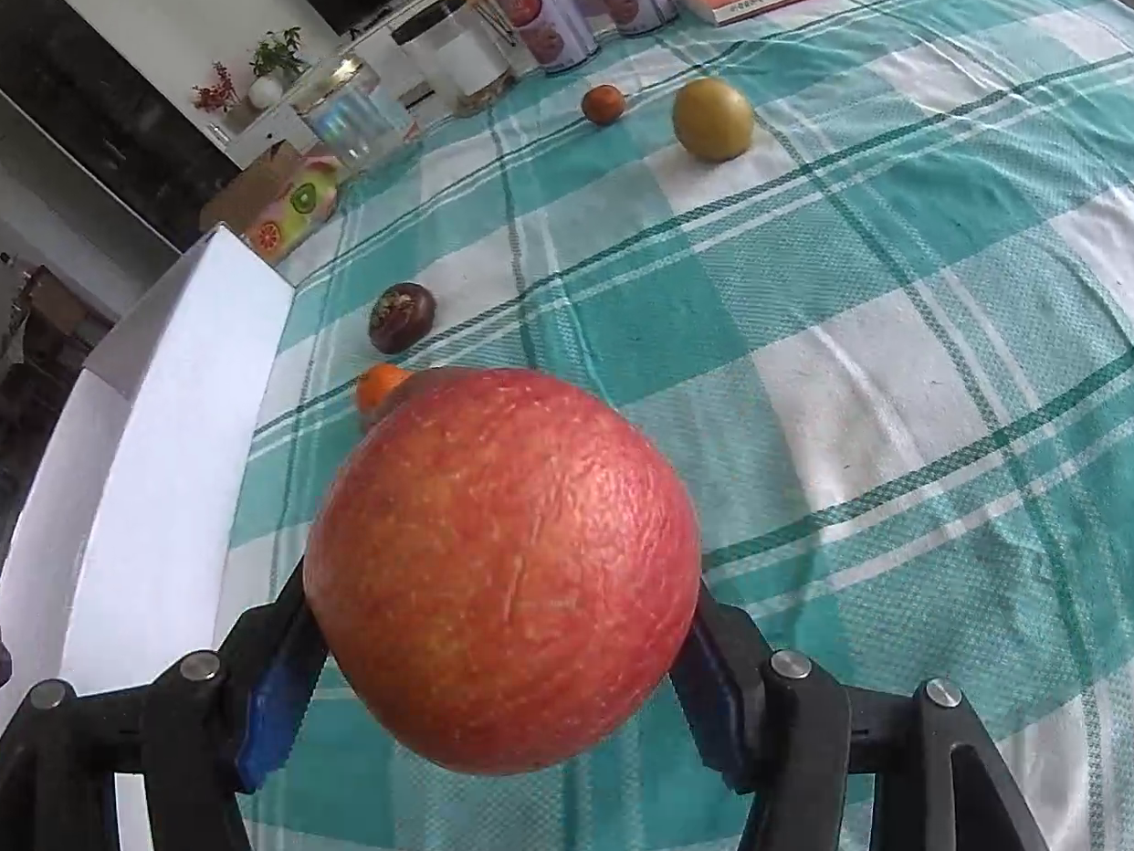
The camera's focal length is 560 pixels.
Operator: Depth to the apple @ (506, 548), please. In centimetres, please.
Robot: 6.7 centimetres
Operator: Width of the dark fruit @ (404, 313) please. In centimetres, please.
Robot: 4.8 centimetres
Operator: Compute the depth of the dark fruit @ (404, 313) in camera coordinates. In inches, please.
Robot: 13.2 inches
